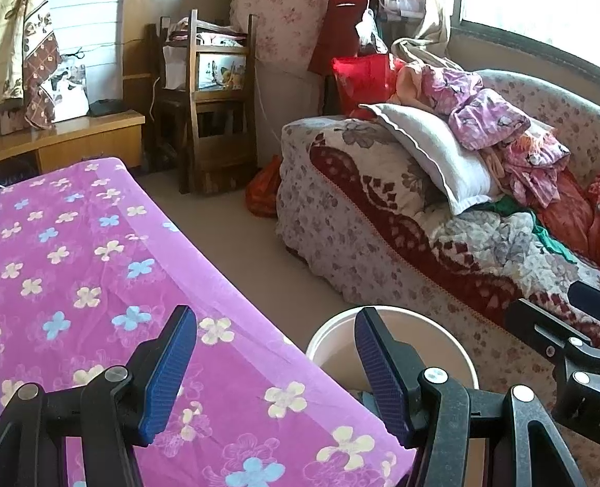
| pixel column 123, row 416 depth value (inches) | 2.4 |
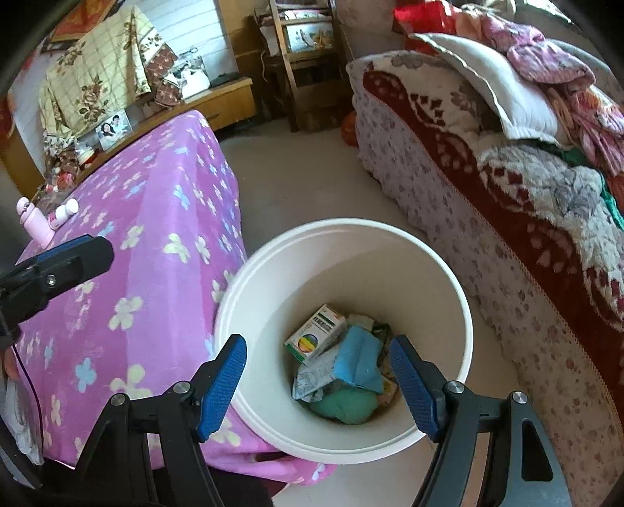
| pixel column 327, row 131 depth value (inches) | 47.4 |
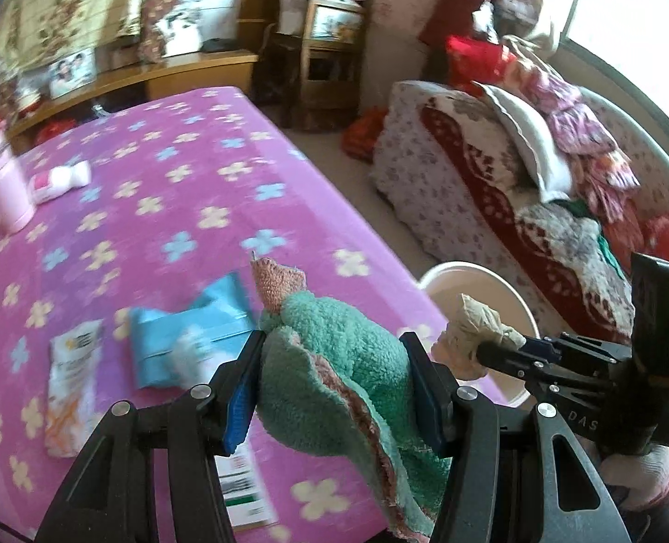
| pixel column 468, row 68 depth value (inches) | 28.8 |
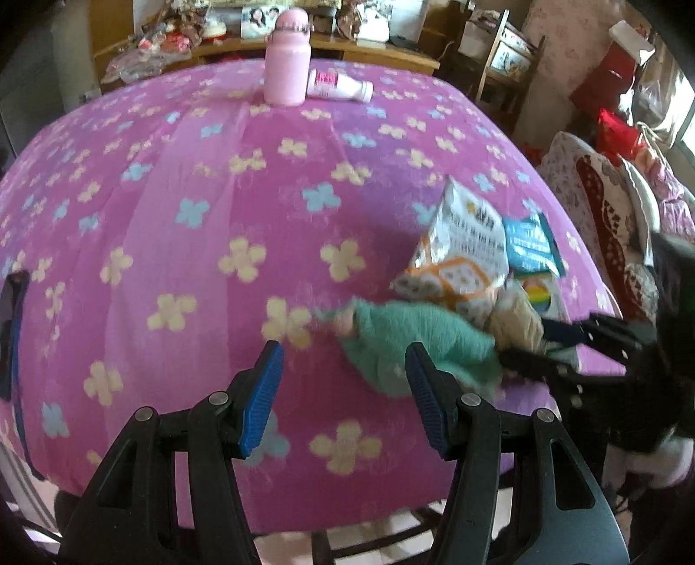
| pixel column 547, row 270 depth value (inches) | 8.3 |
